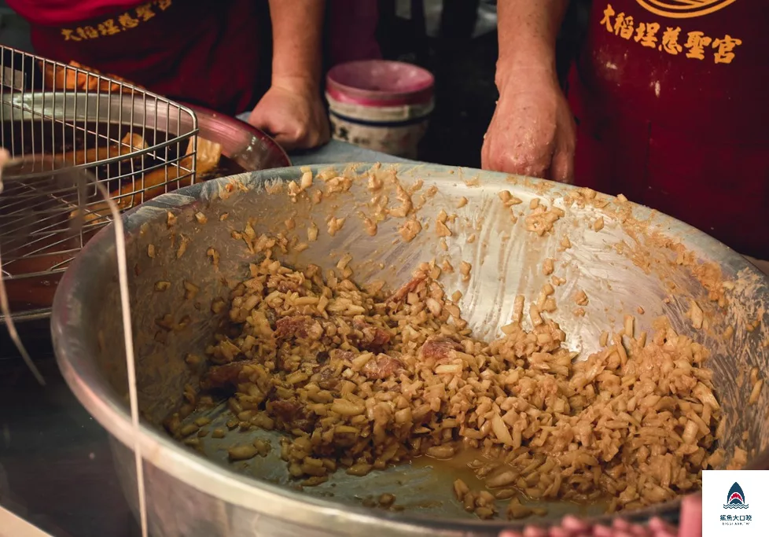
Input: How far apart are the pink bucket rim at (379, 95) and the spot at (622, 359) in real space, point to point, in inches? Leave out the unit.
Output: 28.5
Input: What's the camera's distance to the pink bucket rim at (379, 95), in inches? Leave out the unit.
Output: 67.3
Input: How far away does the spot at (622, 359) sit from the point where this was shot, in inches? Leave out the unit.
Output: 45.1
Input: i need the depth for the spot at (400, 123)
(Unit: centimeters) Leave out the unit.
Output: 175.9
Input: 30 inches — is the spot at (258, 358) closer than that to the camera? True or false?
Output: false
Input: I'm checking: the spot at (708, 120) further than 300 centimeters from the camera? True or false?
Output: false
